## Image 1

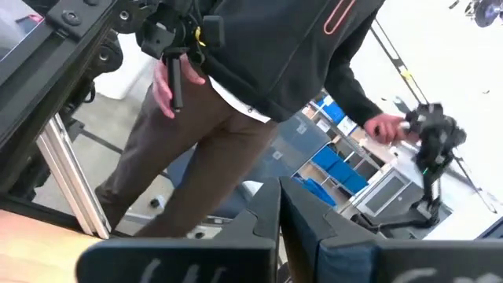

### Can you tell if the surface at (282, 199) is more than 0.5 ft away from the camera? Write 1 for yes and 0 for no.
0

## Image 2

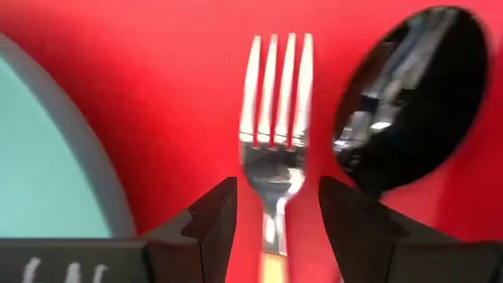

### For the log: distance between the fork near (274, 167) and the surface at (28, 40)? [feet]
0.5

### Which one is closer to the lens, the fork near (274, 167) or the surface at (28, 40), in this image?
fork near (274, 167)

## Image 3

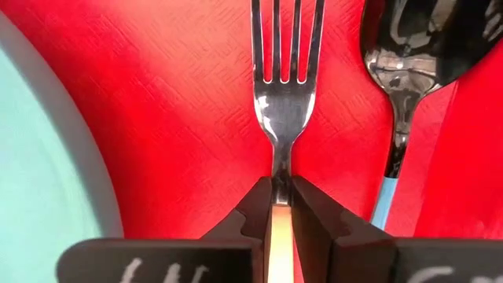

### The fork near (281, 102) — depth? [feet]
0.3

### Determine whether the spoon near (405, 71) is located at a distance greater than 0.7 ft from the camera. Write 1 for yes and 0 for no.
0

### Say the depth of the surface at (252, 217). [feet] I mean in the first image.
0.2

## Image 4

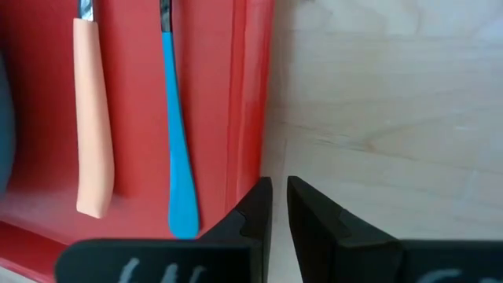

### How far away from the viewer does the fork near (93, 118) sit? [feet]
0.4

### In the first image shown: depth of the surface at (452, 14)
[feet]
8.3

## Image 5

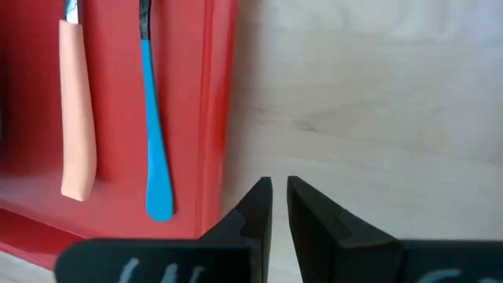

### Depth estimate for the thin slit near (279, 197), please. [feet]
0.5

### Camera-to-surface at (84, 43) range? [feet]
0.5

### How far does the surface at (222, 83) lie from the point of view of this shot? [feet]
0.4

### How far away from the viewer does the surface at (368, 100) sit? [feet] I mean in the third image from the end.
0.3

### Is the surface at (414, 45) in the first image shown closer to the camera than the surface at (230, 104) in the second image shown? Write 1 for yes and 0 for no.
0

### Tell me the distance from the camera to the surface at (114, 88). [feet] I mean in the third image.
0.4

